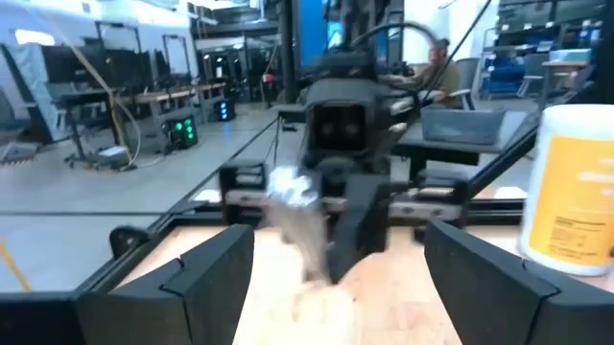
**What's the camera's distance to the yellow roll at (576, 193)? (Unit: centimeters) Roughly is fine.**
~38 cm

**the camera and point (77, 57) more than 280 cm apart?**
yes

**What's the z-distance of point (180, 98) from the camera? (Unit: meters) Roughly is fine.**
~5.10 m

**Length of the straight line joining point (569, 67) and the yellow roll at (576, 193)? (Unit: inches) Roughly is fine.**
~217 in

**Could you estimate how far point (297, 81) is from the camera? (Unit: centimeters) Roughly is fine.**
~114 cm

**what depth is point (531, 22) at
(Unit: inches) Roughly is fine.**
~207 in

